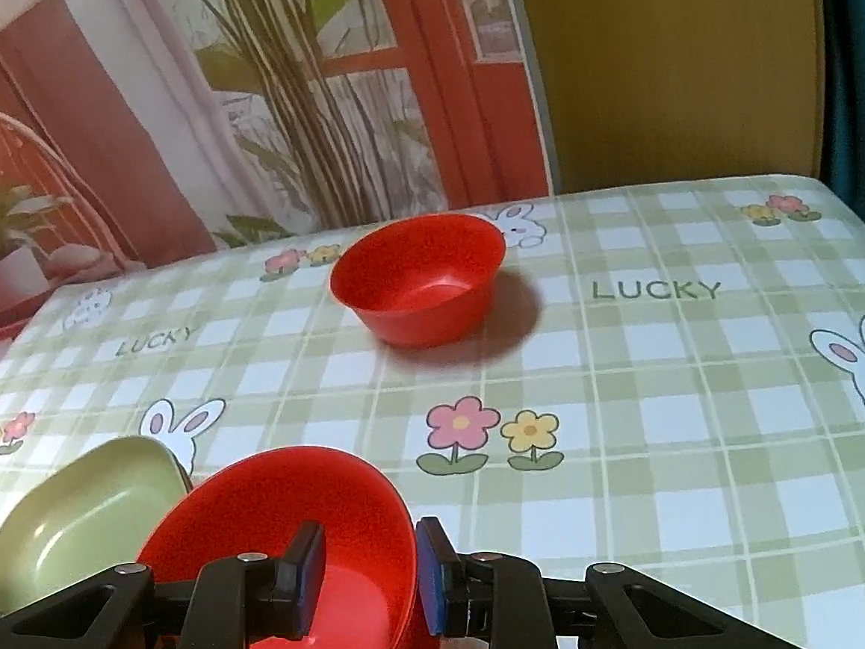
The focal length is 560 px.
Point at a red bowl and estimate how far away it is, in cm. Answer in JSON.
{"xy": [420, 278], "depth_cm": 41.3}
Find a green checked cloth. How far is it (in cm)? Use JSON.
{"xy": [706, 386], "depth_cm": 28.1}
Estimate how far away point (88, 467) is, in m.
0.327
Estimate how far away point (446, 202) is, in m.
0.553
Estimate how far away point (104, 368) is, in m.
0.485
